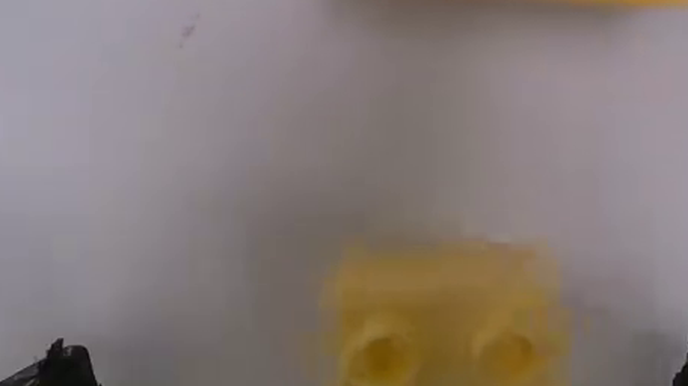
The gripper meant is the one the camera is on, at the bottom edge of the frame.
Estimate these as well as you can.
Give the horizontal offset in the image from the fingertips to the yellow studded block at pixel (x=451, y=380). Use a full sentence.
The lateral move that lines the hand up with the yellow studded block at pixel (x=451, y=380) is 0.4 inches right.
Compute the depth of the yellow studded block at pixel (x=451, y=380) in camera coordinates. Use a full sentence.
The distance between the lens and the yellow studded block at pixel (x=451, y=380) is 3.3 inches.
